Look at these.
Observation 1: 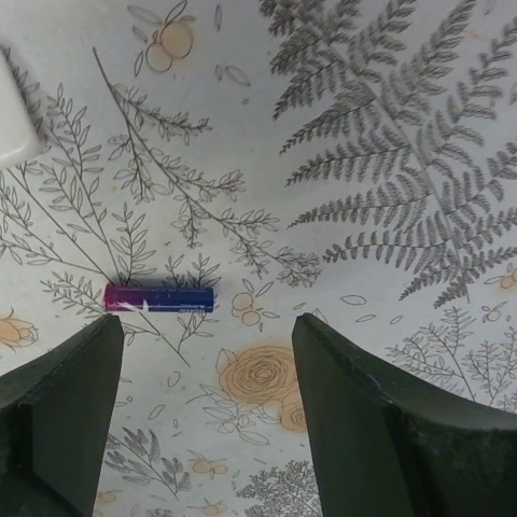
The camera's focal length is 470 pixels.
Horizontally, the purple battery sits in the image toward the left.
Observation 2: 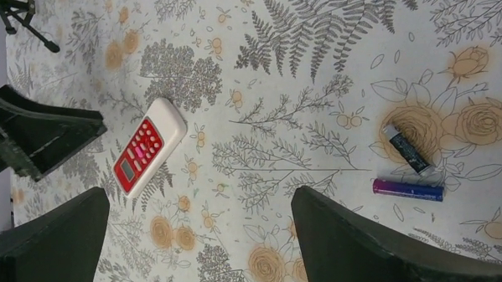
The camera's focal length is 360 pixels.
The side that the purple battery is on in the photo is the right.
